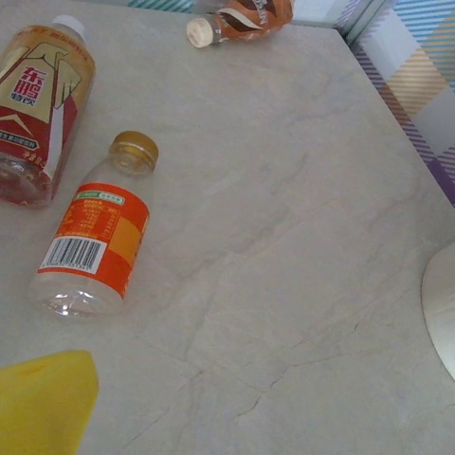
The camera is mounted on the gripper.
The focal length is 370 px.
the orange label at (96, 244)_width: 5.3 centimetres
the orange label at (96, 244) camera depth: 24.7 centimetres
